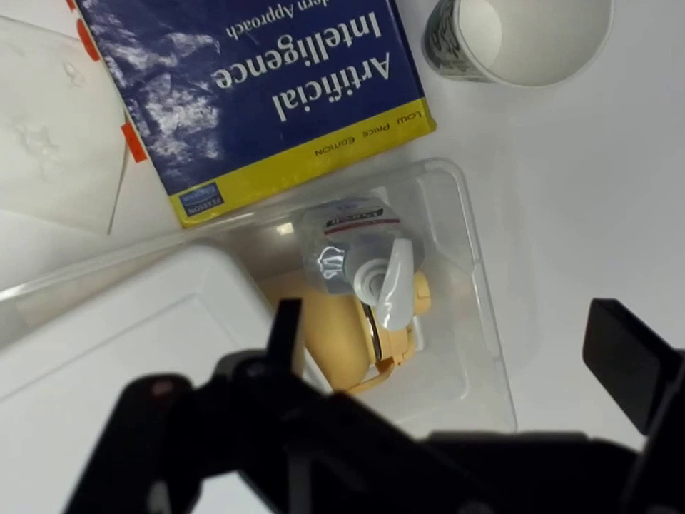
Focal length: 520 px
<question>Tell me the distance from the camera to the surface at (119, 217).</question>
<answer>Roughly 37.7 cm</answer>
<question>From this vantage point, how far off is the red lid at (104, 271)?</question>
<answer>I don't see any red lid in this image.</answer>
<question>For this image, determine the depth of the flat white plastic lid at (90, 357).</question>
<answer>Roughly 27.3 cm</answer>
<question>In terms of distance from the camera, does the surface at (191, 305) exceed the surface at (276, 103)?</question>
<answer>No</answer>
